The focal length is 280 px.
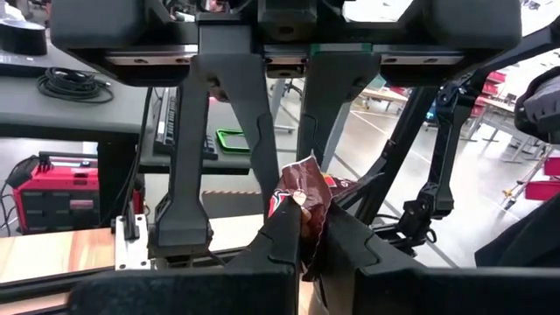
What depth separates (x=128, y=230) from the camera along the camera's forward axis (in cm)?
50.9

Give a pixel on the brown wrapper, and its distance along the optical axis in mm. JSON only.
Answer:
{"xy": [304, 208], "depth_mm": 92}

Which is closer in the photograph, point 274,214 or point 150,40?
point 274,214

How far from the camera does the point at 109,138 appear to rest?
1.986 ft

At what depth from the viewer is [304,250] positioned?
0.087 m

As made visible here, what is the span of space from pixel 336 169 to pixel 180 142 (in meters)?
2.744

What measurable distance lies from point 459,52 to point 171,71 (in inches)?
5.63

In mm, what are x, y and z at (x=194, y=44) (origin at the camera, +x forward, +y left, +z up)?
(127, 40, 52)

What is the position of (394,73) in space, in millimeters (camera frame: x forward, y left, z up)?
(158, -62, 48)

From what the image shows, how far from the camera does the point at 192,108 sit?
362mm

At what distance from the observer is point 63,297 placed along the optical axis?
0.403 metres

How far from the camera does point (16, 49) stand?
79.4 cm

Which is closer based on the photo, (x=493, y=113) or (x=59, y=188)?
(x=59, y=188)

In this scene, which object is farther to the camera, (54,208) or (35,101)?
(54,208)

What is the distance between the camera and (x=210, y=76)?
0.382 ft

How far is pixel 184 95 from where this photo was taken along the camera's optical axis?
0.355 meters

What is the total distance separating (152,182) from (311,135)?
7.060 feet

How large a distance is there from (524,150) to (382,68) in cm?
588.8
